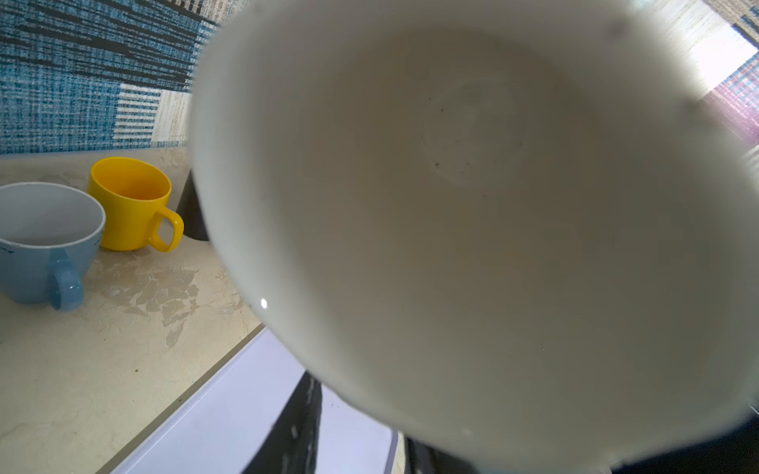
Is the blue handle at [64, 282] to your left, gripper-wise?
Yes.
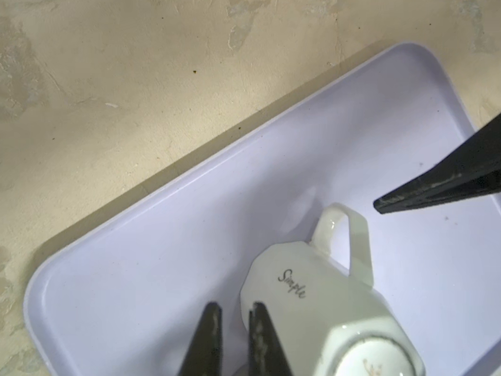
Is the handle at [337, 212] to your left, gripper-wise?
No.
